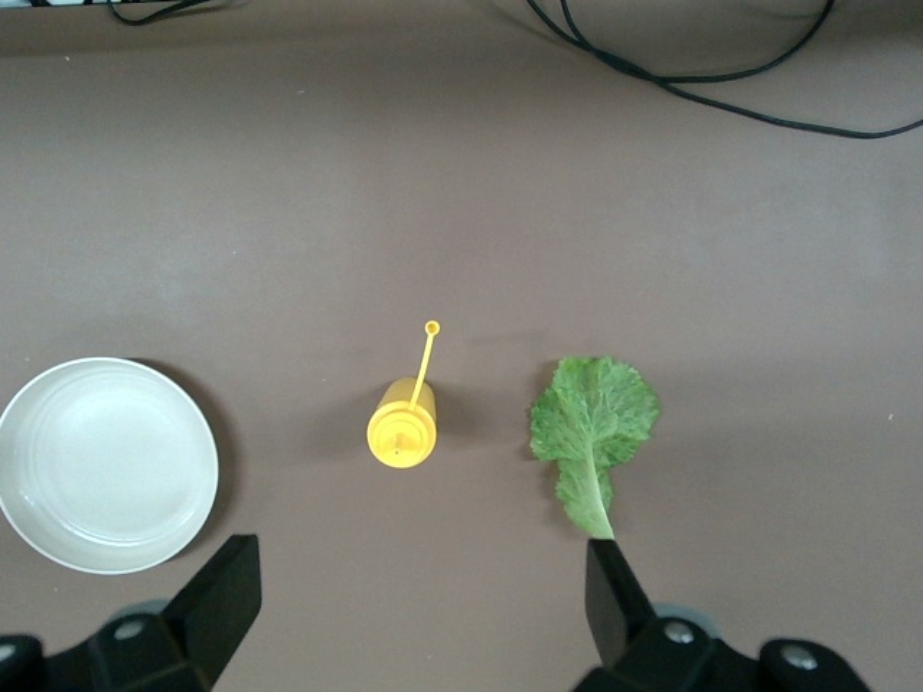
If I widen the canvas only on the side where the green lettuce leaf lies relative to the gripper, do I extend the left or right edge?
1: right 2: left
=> 1
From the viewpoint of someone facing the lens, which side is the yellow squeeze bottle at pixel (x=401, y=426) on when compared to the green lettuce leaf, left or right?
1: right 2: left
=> 1
